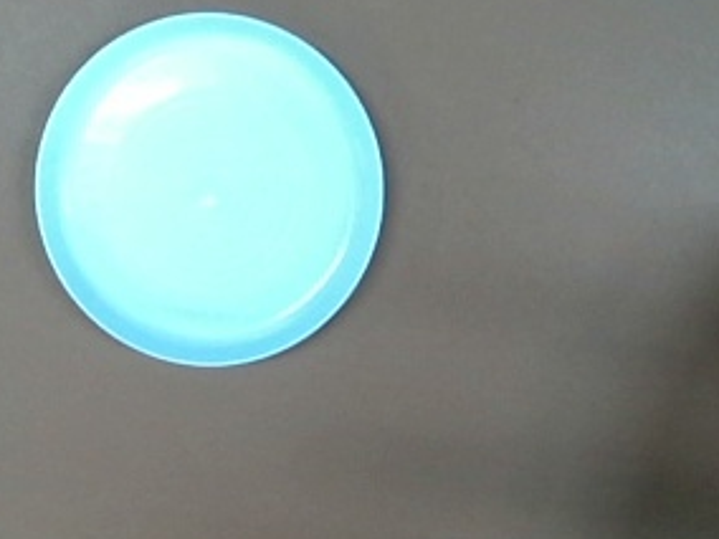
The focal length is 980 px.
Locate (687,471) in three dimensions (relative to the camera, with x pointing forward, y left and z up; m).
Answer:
(0.585, -0.190, -0.119)

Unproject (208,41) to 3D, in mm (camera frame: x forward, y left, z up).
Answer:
(520, 79, 117)

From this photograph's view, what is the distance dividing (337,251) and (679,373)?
0.686 ft

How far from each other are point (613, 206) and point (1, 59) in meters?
0.342

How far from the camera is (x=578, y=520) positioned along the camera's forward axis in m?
0.582

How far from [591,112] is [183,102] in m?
0.219

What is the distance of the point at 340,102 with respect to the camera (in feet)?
1.732

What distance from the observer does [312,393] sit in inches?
22.03

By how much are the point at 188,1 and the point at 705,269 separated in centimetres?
31.9

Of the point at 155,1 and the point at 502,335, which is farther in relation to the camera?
the point at 502,335

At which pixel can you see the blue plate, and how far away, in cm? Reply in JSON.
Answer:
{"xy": [206, 185], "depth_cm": 53.2}

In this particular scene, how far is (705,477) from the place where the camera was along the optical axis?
586 millimetres

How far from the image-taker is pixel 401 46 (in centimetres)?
54.3

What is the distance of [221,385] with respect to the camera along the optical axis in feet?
1.819

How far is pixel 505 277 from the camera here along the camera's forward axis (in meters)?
0.562

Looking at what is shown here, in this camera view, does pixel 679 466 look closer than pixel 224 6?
No

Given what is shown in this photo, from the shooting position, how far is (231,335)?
21.31 inches

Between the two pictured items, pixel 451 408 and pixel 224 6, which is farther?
pixel 451 408
